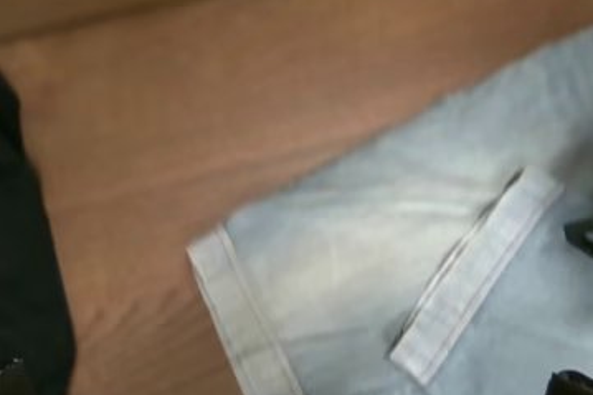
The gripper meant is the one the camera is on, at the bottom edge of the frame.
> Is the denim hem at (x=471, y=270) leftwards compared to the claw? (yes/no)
no
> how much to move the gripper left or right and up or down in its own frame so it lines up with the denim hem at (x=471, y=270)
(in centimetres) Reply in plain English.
The sideways and vertical offset from the gripper's axis to the denim hem at (x=471, y=270) is 14.8 centimeters right and 17.6 centimeters down.
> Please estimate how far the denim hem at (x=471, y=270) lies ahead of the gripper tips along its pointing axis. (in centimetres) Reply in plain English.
Along the gripper's pointing direction, the denim hem at (x=471, y=270) lies ahead of the fingertips by 30.2 centimeters.
